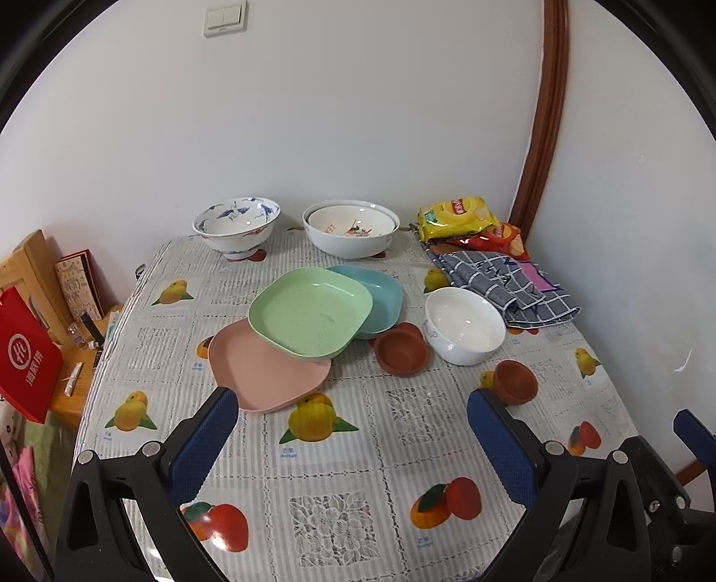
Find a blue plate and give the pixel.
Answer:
[376, 293]

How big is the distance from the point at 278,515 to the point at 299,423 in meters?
0.110

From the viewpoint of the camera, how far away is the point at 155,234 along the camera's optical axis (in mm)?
548

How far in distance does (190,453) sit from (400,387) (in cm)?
29.4

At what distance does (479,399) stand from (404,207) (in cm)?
63.4

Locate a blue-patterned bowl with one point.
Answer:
(236,226)

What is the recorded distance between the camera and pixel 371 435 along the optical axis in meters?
0.284

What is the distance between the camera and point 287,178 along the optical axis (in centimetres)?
55.3

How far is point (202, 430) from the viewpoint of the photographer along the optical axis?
0.249 ft

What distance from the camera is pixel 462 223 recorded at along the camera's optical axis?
546mm

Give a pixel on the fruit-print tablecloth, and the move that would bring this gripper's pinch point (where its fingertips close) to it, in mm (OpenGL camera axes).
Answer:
(327,511), offset (-25, -159, -86)

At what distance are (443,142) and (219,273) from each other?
58.2 centimetres

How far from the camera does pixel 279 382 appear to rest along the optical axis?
0.317 m

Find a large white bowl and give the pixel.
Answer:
(350,228)

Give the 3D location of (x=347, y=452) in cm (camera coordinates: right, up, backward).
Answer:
(-0.6, -14.9, -26.7)

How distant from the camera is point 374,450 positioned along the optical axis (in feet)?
0.890

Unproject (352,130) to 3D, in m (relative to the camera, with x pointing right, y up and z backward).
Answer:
(-0.001, 0.393, -0.507)

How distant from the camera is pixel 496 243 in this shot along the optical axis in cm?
55.7

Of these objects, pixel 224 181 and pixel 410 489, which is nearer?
pixel 410 489

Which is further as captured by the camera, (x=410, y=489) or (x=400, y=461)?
(x=400, y=461)

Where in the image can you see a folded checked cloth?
(501, 284)

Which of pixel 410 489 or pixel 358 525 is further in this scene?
pixel 410 489

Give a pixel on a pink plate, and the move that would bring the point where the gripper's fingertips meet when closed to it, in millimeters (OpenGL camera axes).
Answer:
(269,370), offset (-105, -38, -197)
